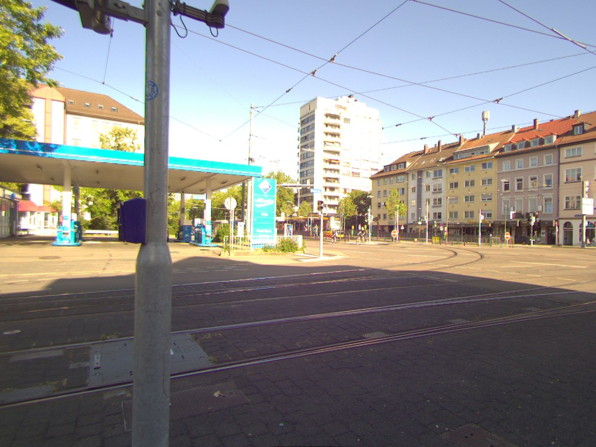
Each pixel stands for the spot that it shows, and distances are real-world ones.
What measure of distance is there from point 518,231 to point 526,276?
56581mm

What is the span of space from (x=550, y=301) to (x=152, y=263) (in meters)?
12.7

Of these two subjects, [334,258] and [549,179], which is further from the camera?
[549,179]

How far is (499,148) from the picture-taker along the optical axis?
61.8 meters

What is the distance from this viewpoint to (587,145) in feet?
163

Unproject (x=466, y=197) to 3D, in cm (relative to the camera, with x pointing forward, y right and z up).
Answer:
(6731, 3147, 458)

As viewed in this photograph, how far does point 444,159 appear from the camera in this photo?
234ft

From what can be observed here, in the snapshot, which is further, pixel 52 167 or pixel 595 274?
pixel 52 167

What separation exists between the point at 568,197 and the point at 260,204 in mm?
52485

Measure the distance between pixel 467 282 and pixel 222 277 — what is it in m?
6.38

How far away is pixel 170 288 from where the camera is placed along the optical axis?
7.93 m

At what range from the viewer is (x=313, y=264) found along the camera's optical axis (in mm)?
13584

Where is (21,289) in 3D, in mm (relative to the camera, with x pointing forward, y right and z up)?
(7736, -5630, -1310)

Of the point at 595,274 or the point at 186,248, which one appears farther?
the point at 186,248

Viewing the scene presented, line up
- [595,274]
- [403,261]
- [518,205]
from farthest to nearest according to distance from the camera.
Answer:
[518,205]
[403,261]
[595,274]

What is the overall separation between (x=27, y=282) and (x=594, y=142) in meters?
63.6

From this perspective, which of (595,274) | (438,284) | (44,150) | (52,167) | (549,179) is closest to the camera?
(438,284)

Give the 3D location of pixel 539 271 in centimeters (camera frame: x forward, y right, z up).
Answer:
(1188, 808, -153)

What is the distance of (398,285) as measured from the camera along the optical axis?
8.51m

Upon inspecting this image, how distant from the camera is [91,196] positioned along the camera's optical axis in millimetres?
49895

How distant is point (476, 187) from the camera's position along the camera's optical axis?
65.1 m

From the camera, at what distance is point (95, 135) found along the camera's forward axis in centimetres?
5678

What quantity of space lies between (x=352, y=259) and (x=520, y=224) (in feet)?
176
